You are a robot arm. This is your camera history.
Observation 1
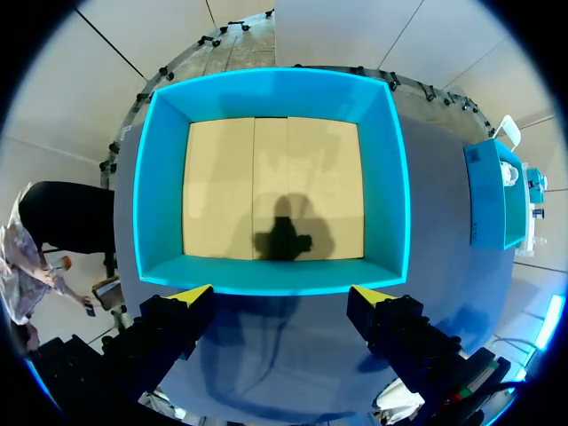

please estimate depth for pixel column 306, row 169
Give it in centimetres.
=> 33.8 cm
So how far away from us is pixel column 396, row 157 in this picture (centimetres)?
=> 21.5 cm
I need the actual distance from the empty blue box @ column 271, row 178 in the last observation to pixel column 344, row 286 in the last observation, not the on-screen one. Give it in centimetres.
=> 22.4 cm
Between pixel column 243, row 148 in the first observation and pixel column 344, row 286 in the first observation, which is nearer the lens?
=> Pixel column 344, row 286 in the first observation
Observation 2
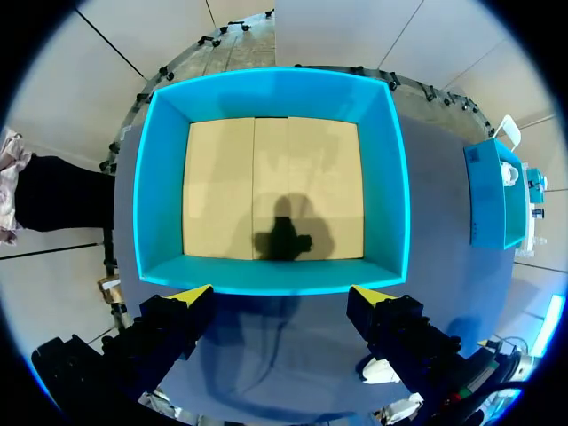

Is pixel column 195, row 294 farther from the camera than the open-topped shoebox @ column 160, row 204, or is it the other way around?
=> The open-topped shoebox @ column 160, row 204
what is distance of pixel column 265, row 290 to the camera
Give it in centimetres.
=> 20.2 cm
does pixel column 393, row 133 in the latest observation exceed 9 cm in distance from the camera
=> Yes
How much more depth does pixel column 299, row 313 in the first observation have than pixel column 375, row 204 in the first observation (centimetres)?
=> 5.3 cm
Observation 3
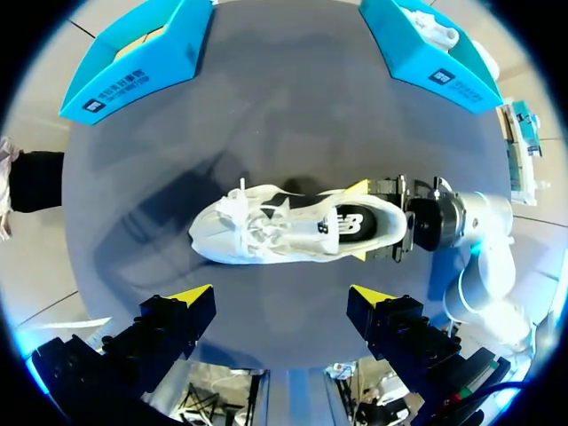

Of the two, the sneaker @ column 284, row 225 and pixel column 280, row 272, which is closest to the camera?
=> The sneaker @ column 284, row 225
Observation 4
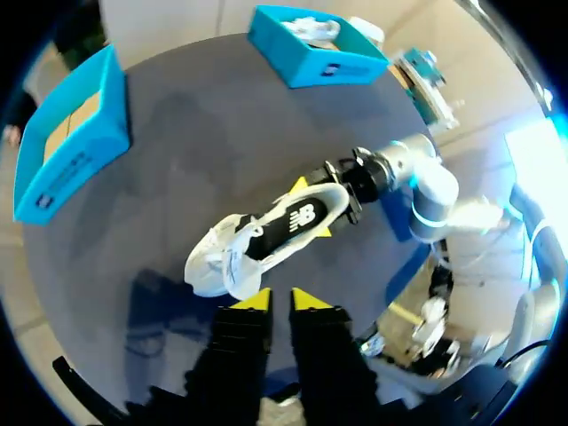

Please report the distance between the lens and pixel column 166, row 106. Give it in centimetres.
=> 31.0 cm
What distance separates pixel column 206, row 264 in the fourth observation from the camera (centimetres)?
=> 25.0 cm
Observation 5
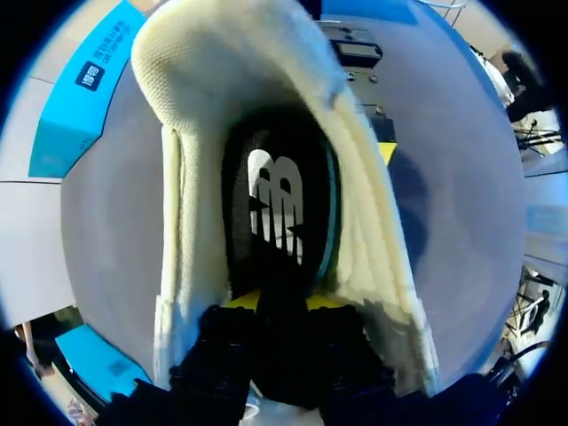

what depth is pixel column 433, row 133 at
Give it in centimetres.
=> 11.0 cm
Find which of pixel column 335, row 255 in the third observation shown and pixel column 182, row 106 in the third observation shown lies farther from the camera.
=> Pixel column 182, row 106 in the third observation shown
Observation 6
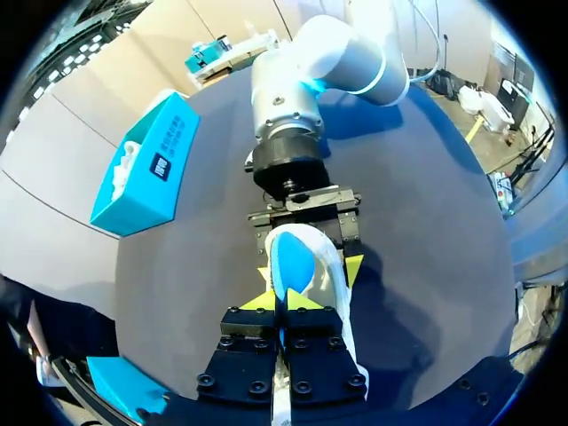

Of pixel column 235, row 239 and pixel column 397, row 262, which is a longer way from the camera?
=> Pixel column 235, row 239
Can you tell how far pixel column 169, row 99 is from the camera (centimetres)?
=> 37.5 cm
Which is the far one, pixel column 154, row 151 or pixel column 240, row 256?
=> Pixel column 154, row 151
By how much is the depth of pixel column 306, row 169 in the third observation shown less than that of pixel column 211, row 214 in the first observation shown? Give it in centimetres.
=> 4.9 cm
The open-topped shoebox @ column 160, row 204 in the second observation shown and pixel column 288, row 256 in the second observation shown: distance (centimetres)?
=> 24.4 cm
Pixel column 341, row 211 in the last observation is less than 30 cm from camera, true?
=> Yes
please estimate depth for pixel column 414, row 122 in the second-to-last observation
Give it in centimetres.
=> 11.3 cm
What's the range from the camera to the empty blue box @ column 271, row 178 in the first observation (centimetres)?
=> 33.8 cm
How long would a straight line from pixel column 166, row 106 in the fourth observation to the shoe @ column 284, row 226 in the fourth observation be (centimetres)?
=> 37.7 cm
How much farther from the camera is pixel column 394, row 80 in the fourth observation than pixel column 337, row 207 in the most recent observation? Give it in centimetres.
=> 40.6 cm
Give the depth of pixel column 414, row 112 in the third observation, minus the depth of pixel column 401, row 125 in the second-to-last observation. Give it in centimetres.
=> 15.9 cm
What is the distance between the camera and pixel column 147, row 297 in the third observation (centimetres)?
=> 31.4 cm
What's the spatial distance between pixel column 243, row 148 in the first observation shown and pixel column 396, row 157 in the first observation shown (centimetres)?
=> 26.6 cm
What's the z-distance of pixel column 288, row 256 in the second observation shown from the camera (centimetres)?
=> 33.8 cm
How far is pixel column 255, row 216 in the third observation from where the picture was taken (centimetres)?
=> 21.7 cm
